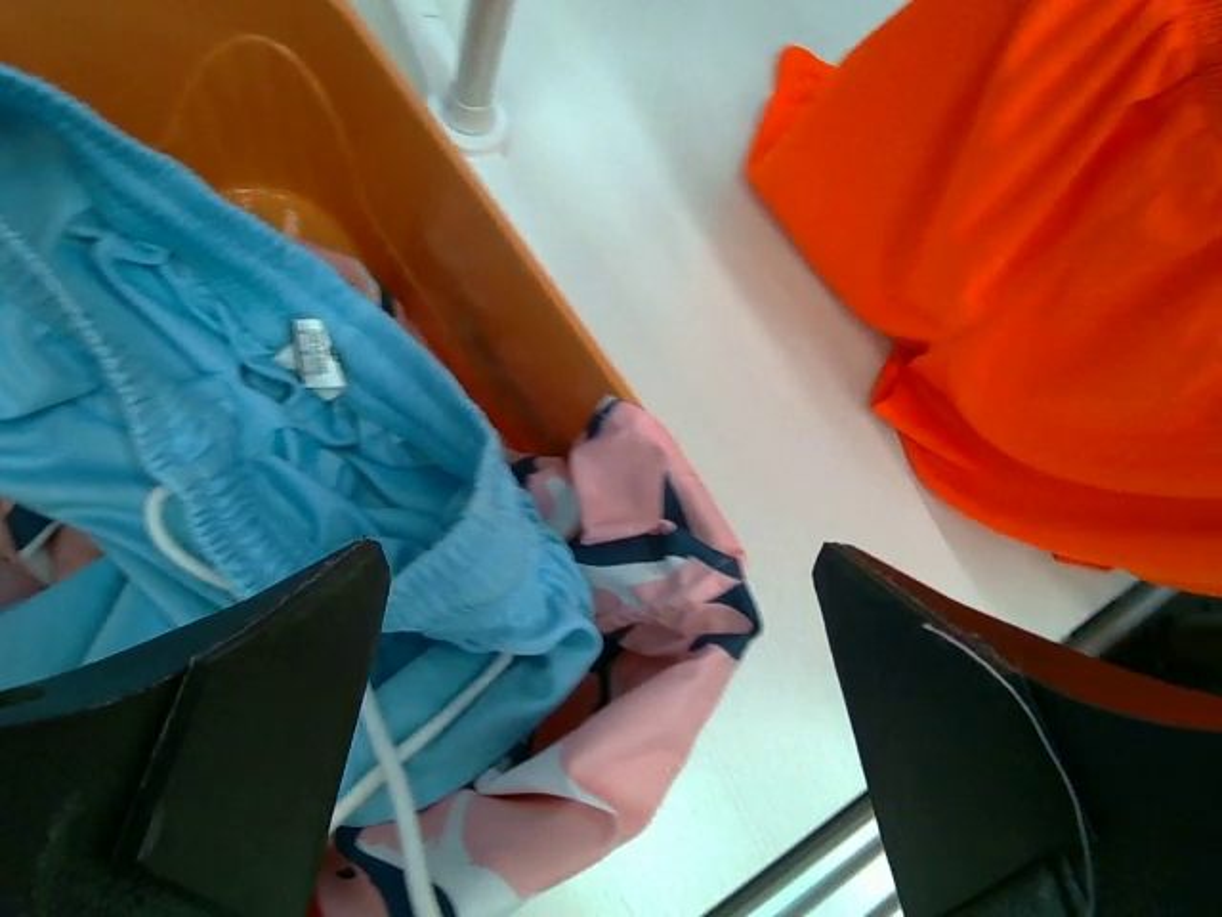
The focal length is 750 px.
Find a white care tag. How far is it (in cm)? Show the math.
Position in the image: (310, 356)
Edges: (293, 322), (323, 399)
Apparent size = √((323 − 293)² + (399 − 322)²) = 83 px
Actual size ≈ 3.6 cm
Distance = focal length × actual size ÷ apparent size = 750 × 3.6 ÷ 83 = 32.5 cm
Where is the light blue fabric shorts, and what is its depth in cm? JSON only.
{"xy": [174, 440], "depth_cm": 27.0}
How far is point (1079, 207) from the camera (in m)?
0.358
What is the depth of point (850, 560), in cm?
13.4
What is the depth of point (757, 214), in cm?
55.6
